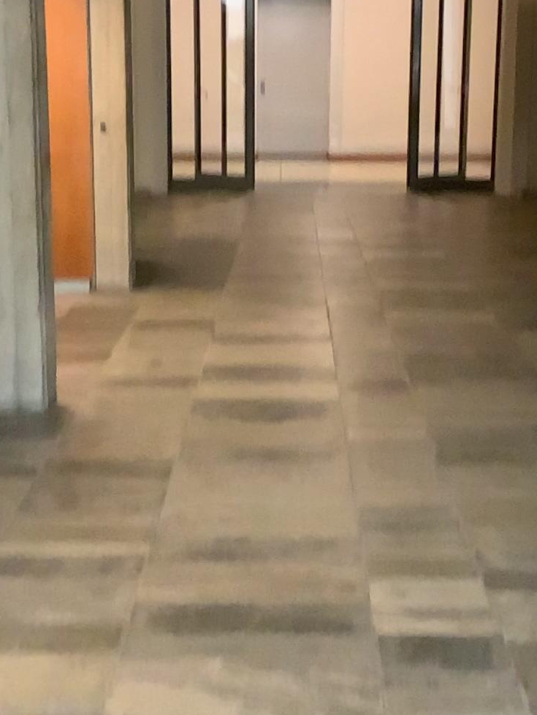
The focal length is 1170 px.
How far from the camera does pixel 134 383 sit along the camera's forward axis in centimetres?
501

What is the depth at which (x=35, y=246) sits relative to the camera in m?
4.54

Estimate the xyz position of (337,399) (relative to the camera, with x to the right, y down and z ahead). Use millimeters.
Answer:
(277, 168, 4749)

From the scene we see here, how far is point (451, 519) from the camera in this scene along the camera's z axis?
3.57 metres

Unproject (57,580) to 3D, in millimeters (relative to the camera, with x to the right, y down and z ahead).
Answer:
(-560, 587, 3170)

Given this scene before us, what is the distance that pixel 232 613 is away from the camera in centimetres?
299

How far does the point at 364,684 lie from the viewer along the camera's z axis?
8.72ft

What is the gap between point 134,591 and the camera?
10.2 feet

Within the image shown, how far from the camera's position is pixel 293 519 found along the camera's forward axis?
356 cm

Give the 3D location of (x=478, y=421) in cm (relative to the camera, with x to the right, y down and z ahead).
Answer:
(81, 24, 448)

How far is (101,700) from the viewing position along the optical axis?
2601mm

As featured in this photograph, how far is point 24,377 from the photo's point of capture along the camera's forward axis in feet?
15.1
